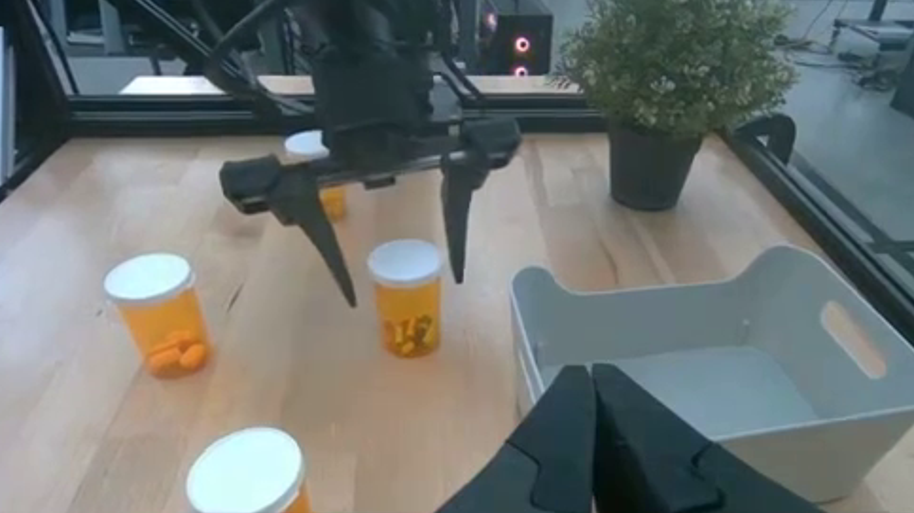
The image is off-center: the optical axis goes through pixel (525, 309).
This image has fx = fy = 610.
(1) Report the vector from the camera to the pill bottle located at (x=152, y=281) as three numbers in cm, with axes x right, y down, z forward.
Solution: -21.3, -1.5, 35.3
